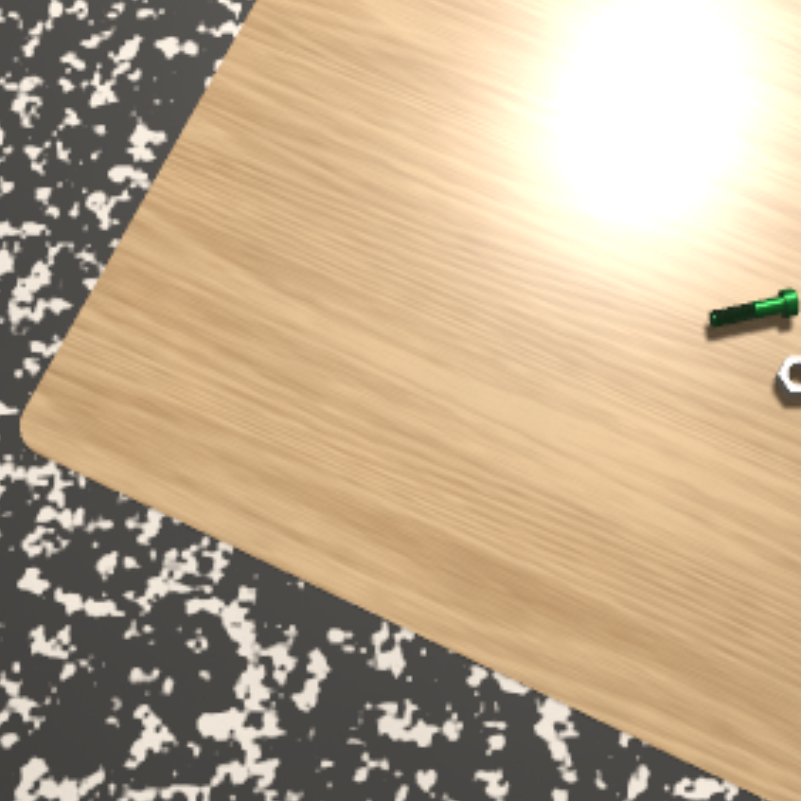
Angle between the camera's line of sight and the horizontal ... 74°
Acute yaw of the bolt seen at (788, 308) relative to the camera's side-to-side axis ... 11°
